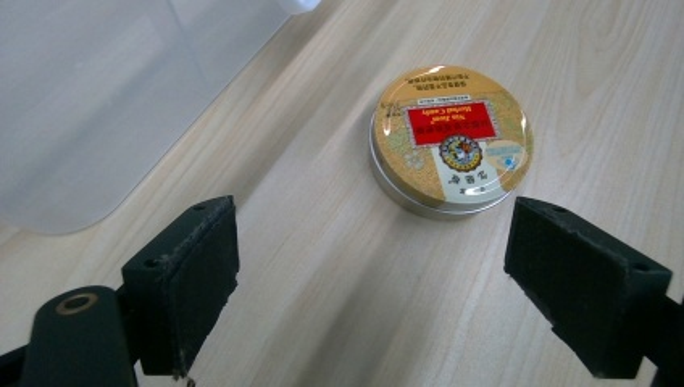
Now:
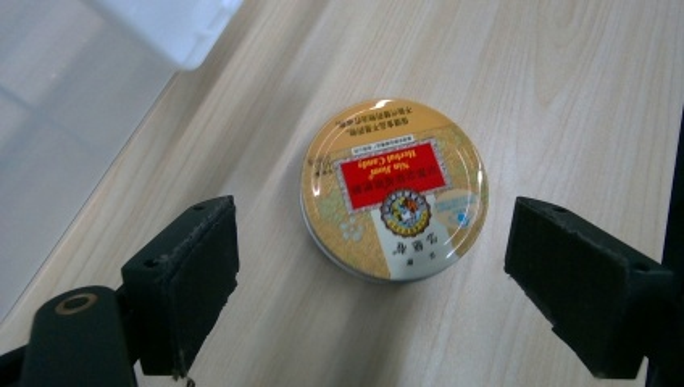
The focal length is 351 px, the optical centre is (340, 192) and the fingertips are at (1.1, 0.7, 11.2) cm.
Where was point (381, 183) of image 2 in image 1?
[441, 128]
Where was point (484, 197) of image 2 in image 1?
[529, 149]
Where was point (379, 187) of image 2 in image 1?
[439, 131]
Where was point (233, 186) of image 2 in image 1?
[308, 130]
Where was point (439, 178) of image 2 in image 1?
[490, 130]
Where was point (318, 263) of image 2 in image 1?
[377, 197]
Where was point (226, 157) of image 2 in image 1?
[305, 107]
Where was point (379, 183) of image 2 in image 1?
[440, 127]
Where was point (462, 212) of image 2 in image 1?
[509, 158]
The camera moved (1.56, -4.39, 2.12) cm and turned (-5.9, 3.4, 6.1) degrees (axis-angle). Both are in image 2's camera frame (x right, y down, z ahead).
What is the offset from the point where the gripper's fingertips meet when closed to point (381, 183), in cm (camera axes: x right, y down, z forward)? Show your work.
In image 1: (441, 128)
Lens distortion: small
With the camera's turn undone = (441, 128) rotated by (5.9, -3.4, -6.1) degrees = (412, 82)
Parallax in y = 82 − 183 = -101 px
Pixels from centre = 82 − 192 = -110 px
Depth = (focal length × move down − pixels from centre × move ahead) ÷ parallax = (351 × (-4.39) − (-110) × 2.12) ÷ (-101) = (-1540.89 − (-233.2)) ÷ (-101) = -1307.69 ÷ (-101) = 12.9 cm
Right of the camera = (x − centre x) × depth ÷ focal length = (381 − 340) × 12.9 ÷ 351 = 1.5 cm
Down from the camera = (y − centre y) × depth ÷ focal length = (183 − 192) × 12.9 ÷ 351 = -0.3 cm
Offset = (right, down, depth) − fingertips = (1.5, -0.3, 12.9) − (1.1, 0.7, 11.2) = (0.4, -1.0, 1.7) cm
Between the fingers? no
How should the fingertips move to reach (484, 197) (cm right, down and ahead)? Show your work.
In image 1: (529, 149)
Lens distortion: small
With the camera's turn undone = (529, 149) rotated by (5.9, -3.4, -6.1) degrees = (499, 95)
Parallax in y = 95 − 197 = -102 px
Pixels from centre = 95 − 192 = -97 px
Depth = (focal length × move down − pixels from centre × move ahead) ÷ parallax = (351 × (-4.39) − (-97) × 2.12) ÷ (-102) = (-1540.89 − (-205.64)) ÷ (-102) = -1335.25 ÷ (-102) = 13.1 cm
Right of the camera = (x − centre x) × depth ÷ focal length = (484 − 340) × 13.1 ÷ 351 = 5.4 cm
Down from the camera = (y − centre y) × depth ÷ focal length = (197 − 192) × 13.1 ÷ 351 = 0.2 cm
Offset = (right, down, depth) − fingertips = (5.4, 0.2, 13.1) − (1.1, 0.7, 11.2) = (4.3, -0.5, 1.9) cm
Between the fingers? no
